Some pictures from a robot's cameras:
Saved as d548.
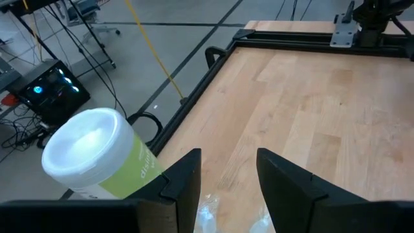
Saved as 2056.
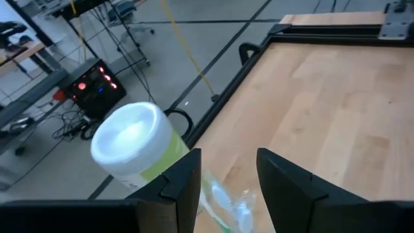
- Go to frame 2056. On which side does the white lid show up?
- Left
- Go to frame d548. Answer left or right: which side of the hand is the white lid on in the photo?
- Left
